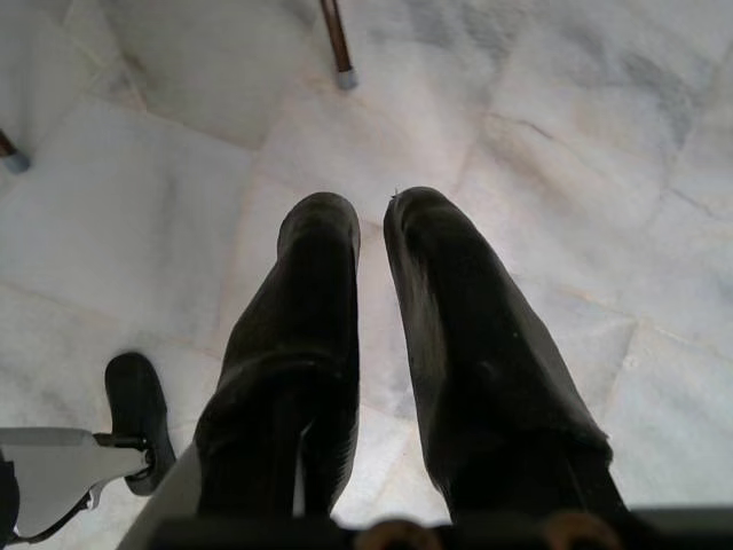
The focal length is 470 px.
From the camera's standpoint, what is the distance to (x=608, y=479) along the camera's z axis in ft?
0.253

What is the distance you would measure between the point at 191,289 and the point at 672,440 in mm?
717

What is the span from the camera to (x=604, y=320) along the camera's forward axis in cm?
65.1

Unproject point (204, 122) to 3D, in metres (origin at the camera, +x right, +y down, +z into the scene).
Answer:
(-0.218, -0.202, 0.629)

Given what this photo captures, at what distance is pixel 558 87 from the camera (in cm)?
63.6

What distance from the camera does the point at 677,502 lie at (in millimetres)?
663

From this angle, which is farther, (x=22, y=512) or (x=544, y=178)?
(x=544, y=178)

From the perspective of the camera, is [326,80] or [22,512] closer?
[22,512]

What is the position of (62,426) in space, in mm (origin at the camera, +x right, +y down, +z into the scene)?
(-415, 216, 633)

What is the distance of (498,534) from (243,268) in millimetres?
602

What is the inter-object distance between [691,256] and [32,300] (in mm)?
924

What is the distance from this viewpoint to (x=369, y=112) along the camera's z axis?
63.0 centimetres

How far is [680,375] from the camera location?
65.6 cm

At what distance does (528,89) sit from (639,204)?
0.740 feet

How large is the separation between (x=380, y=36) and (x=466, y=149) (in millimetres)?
194

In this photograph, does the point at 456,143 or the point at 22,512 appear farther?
the point at 456,143

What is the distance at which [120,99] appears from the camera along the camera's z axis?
629mm

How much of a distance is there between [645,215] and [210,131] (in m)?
0.620

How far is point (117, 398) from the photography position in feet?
2.021

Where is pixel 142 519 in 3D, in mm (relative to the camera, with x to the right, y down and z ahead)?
(-40, 45, 84)

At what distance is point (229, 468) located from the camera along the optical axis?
7.6cm
